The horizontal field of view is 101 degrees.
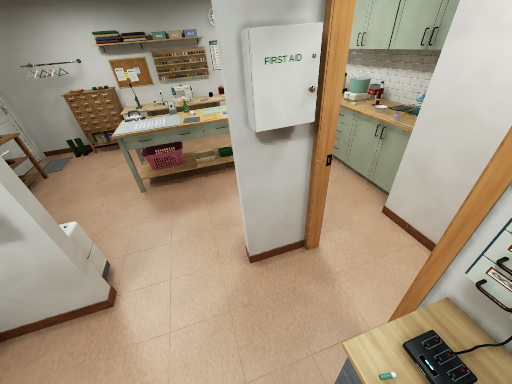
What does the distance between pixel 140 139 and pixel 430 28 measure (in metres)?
3.325

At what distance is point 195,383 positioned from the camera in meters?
1.330

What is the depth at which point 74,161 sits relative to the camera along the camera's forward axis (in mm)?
4233

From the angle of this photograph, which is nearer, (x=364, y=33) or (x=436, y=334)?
(x=436, y=334)

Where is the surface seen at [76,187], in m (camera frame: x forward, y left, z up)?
(3.397, 2.861, 0.072)

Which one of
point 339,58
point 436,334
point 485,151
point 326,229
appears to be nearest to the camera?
point 436,334

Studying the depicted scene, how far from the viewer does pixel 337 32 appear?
1.106m

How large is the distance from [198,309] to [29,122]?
17.065ft

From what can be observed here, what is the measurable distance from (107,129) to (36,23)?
5.957 feet

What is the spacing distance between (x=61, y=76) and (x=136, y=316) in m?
4.681

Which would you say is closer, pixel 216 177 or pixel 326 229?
pixel 326 229

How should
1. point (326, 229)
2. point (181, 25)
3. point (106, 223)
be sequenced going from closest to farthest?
point (326, 229)
point (106, 223)
point (181, 25)

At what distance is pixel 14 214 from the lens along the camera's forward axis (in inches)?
45.71

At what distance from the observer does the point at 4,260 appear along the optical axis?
4.207 feet

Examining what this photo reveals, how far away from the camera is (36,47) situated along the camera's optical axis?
11.986 ft

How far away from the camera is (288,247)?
205.9cm

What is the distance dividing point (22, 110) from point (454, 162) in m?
6.549

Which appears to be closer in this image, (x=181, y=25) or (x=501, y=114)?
(x=501, y=114)

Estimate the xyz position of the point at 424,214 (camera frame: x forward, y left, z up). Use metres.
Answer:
(1.973, -1.560, -0.208)

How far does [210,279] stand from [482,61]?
251.8 centimetres

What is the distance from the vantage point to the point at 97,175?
12.077 ft

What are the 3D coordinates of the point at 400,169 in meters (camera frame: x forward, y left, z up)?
(2.105, -1.427, 0.222)

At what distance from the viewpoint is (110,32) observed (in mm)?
3663
